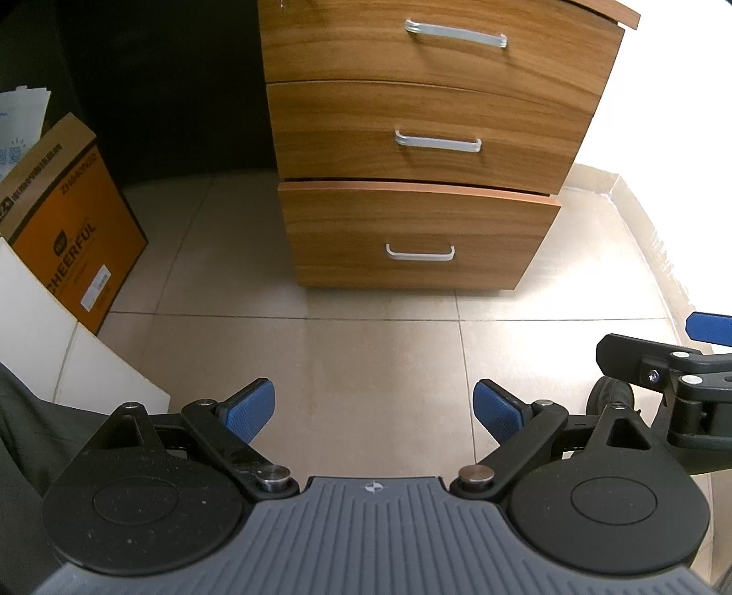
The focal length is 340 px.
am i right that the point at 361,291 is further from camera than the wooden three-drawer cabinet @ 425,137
yes
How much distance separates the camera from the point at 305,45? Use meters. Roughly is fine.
It's 0.27m away.
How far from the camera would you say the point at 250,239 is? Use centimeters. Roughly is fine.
About 72cm.
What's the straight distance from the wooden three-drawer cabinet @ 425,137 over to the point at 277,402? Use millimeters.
Just about 453mm.
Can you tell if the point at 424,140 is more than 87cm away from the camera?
no
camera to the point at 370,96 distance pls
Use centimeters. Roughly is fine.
About 33cm.
